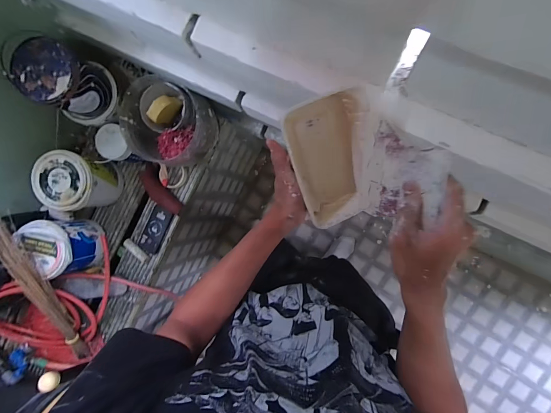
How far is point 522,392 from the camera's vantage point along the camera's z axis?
1.302m

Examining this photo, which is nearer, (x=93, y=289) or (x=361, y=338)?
(x=361, y=338)

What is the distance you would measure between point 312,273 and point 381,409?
0.276 metres

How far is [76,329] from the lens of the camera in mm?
1003

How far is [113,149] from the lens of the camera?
911 millimetres

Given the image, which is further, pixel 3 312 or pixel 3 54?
pixel 3 312

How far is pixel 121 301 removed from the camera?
1050mm

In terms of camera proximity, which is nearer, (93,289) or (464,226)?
(464,226)

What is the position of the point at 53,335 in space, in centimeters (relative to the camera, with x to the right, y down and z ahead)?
(-79.9, 46.4, 108.7)

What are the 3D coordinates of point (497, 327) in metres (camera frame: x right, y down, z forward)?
(0.982, 0.536, 1.337)

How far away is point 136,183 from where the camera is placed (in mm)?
1080

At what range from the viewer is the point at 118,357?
323mm

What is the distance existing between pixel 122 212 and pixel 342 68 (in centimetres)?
94.5

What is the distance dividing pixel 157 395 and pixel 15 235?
0.870 m

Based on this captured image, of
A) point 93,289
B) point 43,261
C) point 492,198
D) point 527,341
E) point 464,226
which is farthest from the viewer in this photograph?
point 527,341

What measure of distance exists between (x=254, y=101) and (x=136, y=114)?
0.396 metres

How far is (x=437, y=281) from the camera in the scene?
0.312 meters

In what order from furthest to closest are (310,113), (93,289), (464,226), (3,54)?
(93,289), (3,54), (310,113), (464,226)

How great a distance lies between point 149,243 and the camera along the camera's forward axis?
104.8cm

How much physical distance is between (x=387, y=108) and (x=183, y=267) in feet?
3.483

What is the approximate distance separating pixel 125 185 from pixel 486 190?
1.137m

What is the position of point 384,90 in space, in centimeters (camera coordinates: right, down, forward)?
(15.5, -16.4, 42.8)

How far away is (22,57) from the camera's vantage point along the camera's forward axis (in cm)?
70.7
